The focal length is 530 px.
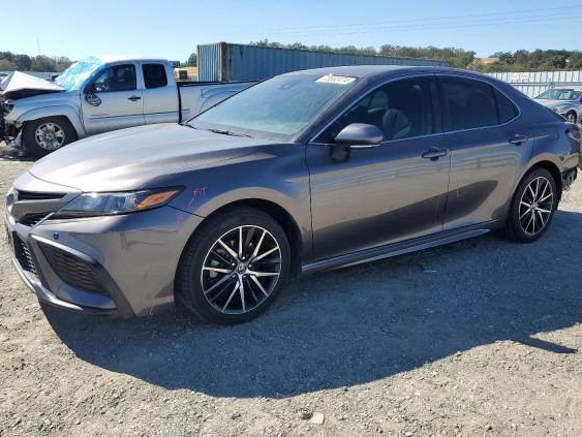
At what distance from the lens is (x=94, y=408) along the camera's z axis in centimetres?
263

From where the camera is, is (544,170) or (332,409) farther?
(544,170)

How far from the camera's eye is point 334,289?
3993 mm

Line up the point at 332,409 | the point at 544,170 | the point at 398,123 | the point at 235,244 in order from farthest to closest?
the point at 544,170, the point at 398,123, the point at 235,244, the point at 332,409

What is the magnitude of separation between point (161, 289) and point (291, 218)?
3.12ft

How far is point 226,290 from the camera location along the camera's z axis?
334cm

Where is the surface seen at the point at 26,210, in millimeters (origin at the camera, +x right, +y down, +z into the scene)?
(-1574, -50, 3146)

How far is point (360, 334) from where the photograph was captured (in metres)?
3.37

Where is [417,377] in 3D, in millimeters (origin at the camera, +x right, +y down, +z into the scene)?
(698, 880, 2946)

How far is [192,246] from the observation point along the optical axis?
3116 millimetres

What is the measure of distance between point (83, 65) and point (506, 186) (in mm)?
9251

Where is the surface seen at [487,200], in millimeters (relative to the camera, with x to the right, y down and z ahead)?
(1710, -153, 4598)

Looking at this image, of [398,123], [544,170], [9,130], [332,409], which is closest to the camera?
[332,409]

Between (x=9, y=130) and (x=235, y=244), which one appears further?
(x=9, y=130)

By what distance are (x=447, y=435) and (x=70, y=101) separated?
9.65 m

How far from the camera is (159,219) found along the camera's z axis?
9.73 ft

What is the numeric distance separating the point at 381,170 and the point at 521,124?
1.82 m

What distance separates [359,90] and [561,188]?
2731 mm

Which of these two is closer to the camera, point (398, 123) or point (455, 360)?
point (455, 360)

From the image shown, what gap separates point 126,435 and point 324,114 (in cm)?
234

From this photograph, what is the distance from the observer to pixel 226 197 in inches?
125

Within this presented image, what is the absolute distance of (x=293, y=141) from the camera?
3.55 m

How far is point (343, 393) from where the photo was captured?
9.14ft
